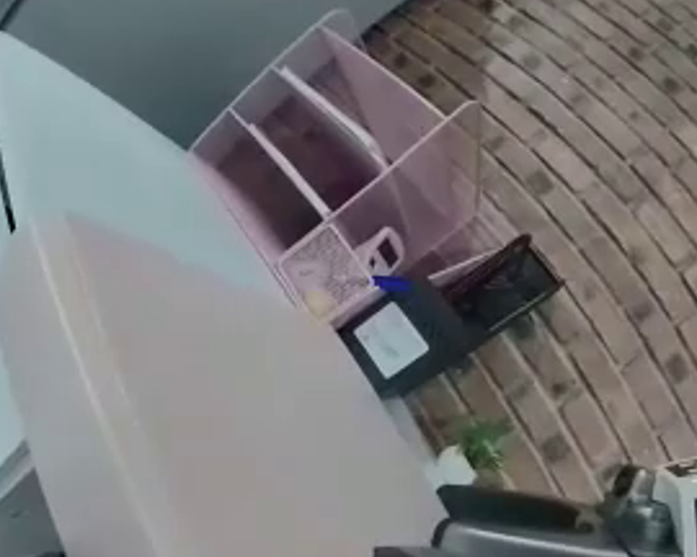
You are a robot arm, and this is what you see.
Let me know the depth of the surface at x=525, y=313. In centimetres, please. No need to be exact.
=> 64cm.
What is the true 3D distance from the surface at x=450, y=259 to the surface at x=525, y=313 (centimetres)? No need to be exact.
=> 15cm.
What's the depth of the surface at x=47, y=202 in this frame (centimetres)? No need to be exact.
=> 15cm.
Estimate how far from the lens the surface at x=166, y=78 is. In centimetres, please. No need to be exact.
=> 56cm.
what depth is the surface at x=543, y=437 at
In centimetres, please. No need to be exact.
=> 59cm.
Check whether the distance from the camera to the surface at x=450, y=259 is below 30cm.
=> Nope.
